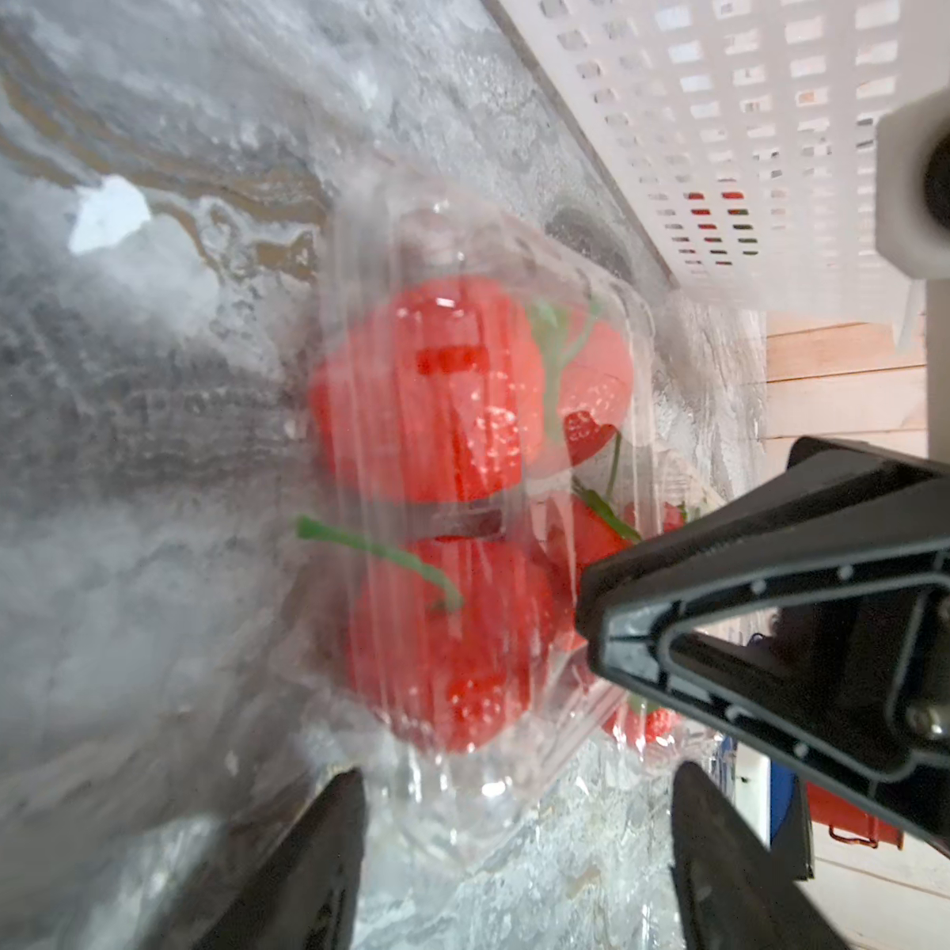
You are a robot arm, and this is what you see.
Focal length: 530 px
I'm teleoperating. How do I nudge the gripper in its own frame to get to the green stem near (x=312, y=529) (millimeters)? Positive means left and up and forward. (38, 37, 23)
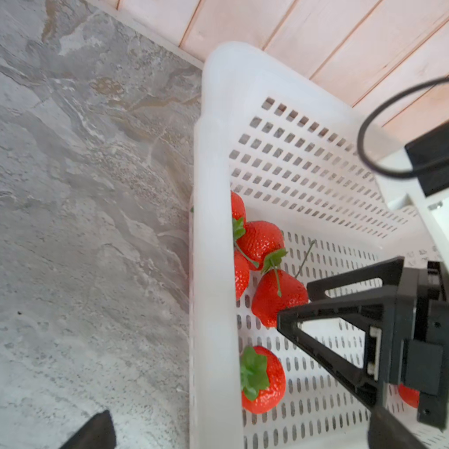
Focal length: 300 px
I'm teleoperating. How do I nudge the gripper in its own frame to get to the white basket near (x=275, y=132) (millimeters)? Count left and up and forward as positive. (-25, 66, 159)
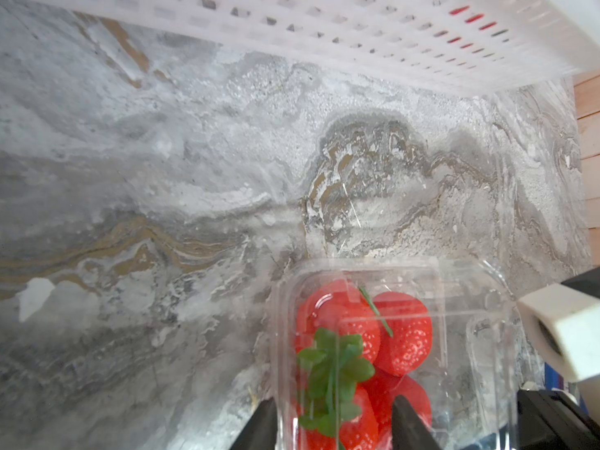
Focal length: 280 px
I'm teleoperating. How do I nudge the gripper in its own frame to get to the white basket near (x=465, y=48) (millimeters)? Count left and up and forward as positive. (-62, 109, 93)
